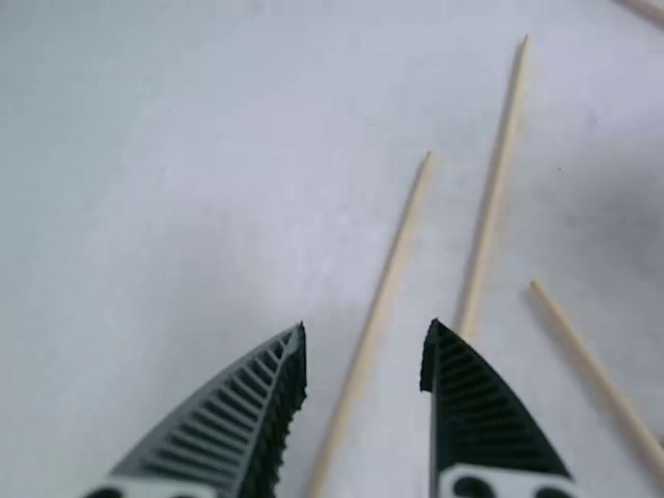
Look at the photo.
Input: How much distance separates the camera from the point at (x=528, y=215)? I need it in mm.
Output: About 198 mm.
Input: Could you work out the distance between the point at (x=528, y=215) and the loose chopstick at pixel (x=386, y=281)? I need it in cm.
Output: About 6.6 cm.
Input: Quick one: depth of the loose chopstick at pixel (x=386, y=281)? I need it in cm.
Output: About 20.2 cm.
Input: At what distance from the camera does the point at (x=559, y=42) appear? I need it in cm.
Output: About 23.6 cm.
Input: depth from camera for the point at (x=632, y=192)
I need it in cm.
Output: About 19.1 cm.
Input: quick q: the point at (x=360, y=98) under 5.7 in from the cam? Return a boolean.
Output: False
